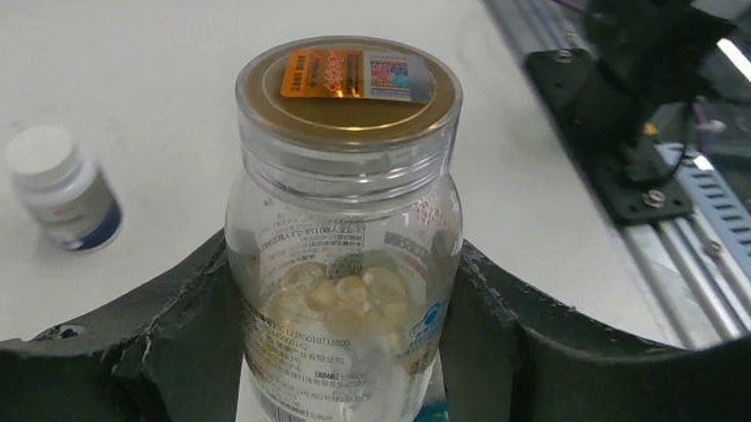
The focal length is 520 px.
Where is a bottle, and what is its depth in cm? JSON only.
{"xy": [59, 181], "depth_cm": 30.4}
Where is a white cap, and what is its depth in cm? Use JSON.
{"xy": [42, 155], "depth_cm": 30.0}
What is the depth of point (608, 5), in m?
0.366
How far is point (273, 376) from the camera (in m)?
0.113
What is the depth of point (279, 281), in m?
0.097
